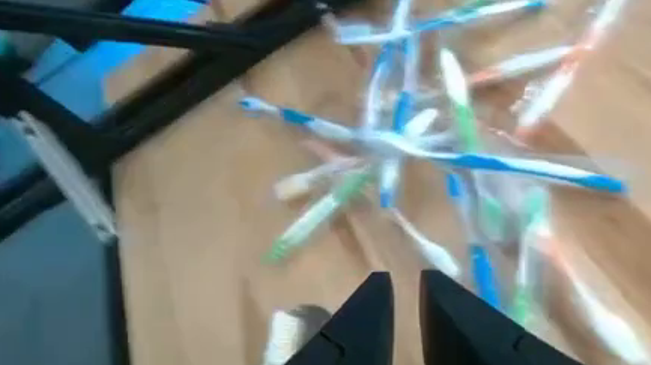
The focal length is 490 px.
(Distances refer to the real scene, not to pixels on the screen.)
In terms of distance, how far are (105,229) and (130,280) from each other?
0.078m

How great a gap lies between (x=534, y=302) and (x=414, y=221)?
10.5cm

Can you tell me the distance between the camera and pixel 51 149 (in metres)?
0.527

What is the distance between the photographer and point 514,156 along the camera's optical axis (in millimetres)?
350

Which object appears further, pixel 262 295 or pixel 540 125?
pixel 262 295

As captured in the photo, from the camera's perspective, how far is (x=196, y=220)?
1.585ft

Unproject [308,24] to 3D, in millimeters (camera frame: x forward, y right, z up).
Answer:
(546, -17, 174)

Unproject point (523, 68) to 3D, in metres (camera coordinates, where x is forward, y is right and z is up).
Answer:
(0.384, 0.161, 0.092)

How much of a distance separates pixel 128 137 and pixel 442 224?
0.401 meters

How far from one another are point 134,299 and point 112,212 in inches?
4.82

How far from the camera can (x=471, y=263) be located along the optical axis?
32.1 cm

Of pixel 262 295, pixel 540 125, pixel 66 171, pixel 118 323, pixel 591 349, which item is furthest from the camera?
pixel 66 171

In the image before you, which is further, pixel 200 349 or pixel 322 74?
pixel 322 74

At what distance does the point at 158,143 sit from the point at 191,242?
16.1 centimetres

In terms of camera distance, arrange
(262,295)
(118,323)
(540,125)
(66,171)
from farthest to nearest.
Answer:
(66,171), (118,323), (262,295), (540,125)

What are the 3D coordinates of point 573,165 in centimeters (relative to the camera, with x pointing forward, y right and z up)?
(33.1, 17.6, 1.2)

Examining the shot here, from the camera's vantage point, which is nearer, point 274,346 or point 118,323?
point 274,346

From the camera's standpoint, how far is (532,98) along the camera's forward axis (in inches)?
14.56

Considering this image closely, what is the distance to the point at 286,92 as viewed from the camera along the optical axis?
517 mm

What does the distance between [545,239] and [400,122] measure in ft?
0.493

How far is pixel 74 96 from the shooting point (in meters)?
0.721

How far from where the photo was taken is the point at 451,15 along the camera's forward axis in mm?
443

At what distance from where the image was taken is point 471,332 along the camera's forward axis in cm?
7.1
